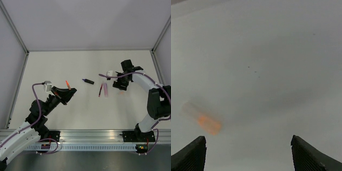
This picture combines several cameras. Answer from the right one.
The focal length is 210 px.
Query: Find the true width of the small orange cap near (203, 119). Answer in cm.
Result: 1.6 cm
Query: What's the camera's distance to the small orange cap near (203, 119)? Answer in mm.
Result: 203 mm
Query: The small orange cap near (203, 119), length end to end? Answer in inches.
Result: 1.7 in
